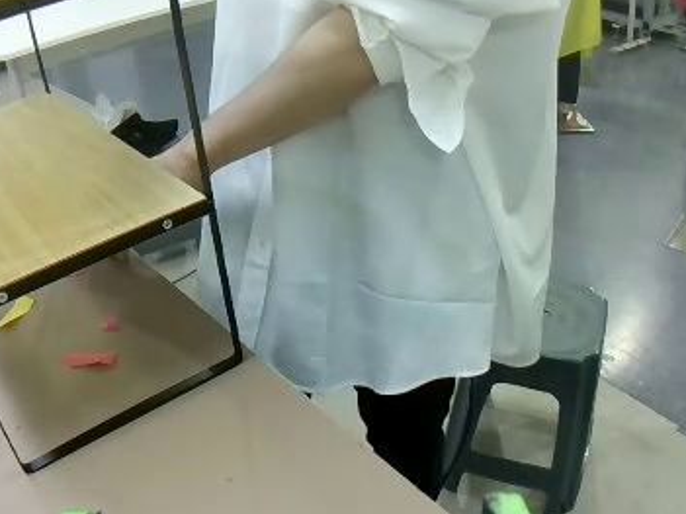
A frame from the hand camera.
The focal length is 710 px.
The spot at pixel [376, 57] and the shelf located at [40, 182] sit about 0.30 meters from each other.
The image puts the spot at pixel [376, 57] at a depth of 0.52 meters.
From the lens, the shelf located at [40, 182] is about 0.56 meters away.
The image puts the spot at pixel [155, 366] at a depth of 0.60 meters.
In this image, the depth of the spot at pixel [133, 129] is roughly 2.22 meters.
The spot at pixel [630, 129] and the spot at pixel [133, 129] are 2.23 meters apart.
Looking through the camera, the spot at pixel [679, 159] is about 2.86 meters away.
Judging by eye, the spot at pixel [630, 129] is 3.11 meters from the camera.
